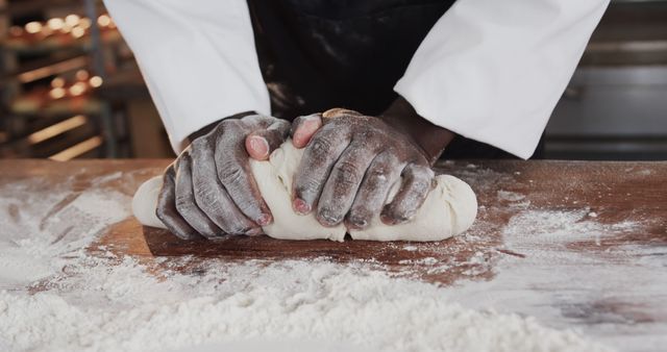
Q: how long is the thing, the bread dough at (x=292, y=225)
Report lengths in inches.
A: about 9.6 in
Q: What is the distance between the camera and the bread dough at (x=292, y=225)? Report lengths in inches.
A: about 31.0 in
